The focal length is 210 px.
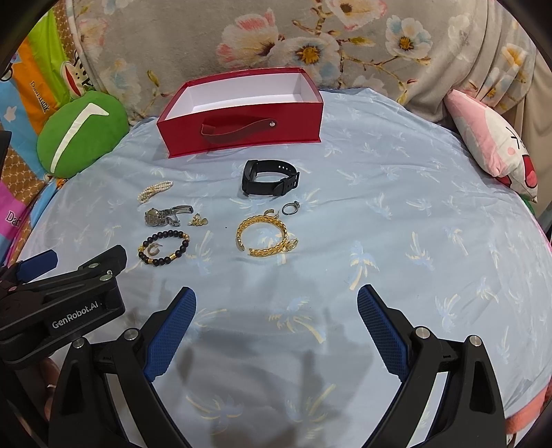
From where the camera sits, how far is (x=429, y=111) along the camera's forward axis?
50.4 centimetres

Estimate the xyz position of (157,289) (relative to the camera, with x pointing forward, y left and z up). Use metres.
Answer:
(0.205, 0.133, -0.064)

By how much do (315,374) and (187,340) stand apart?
11.9 centimetres

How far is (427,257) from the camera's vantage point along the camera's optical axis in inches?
8.63

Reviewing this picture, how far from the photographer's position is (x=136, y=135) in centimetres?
49.8

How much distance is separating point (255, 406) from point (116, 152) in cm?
68.8

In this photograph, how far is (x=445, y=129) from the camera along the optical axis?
46.3cm

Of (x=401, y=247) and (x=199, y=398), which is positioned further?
(x=401, y=247)

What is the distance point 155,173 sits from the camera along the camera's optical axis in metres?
0.363

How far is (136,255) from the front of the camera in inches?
9.27

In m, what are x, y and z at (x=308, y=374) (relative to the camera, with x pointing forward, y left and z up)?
(0.151, -0.026, -0.121)

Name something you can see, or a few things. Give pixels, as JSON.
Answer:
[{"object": "floral blanket", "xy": [310, 44]}, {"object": "pink plush pillow", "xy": [493, 144]}, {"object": "gold chain bracelet", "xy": [267, 238]}, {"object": "silver ring", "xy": [290, 207]}, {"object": "black smartwatch", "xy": [269, 179]}]

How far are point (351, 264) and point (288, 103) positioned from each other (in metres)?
0.291

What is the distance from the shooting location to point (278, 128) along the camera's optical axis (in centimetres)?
37.9

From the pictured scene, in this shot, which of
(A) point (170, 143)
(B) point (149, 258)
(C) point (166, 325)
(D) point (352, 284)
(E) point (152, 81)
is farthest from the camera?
(E) point (152, 81)

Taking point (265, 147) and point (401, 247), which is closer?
point (401, 247)

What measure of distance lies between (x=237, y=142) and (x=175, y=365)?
389mm

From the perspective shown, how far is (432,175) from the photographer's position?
33.8 cm
